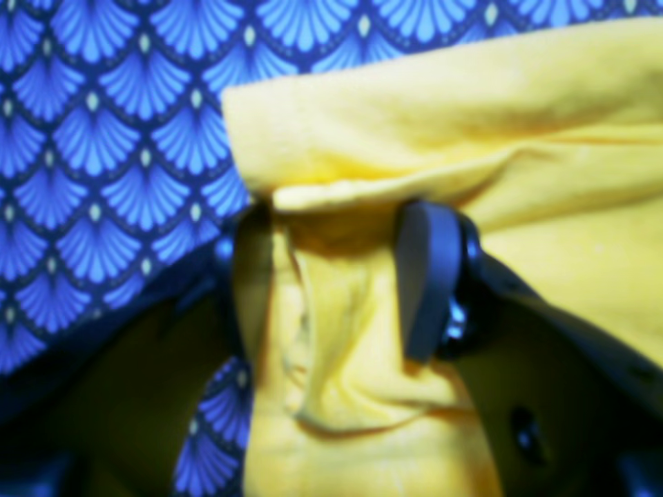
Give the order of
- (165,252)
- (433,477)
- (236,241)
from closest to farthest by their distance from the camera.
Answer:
(236,241) → (433,477) → (165,252)

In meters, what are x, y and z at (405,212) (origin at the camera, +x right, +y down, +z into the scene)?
(0.021, -0.010, 0.105)

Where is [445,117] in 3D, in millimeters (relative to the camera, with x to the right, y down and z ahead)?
(31, -36, 102)

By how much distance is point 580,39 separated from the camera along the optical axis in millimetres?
99

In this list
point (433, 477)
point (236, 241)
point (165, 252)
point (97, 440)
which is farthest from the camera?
point (165, 252)

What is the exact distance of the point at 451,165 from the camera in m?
0.105

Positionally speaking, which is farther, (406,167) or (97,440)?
(406,167)

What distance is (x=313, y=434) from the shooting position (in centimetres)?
11.6

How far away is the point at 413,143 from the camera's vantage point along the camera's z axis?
0.105 meters

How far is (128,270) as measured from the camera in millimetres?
138

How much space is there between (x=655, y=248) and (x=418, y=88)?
0.081 m

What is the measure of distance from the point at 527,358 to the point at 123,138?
144mm

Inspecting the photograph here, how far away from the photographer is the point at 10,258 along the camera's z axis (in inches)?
5.76

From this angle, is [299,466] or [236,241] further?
[299,466]

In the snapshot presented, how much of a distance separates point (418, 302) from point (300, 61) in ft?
0.292

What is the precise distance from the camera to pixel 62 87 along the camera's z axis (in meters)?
0.140

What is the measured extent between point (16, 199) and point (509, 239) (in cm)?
17.8

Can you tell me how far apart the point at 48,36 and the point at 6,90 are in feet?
0.088

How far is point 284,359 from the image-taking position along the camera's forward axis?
0.381 ft

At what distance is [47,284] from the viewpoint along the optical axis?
14.4 cm

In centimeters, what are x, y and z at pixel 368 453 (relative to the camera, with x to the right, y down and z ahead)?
(1.1, 6.3, 11.4)

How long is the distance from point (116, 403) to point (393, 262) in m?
0.079
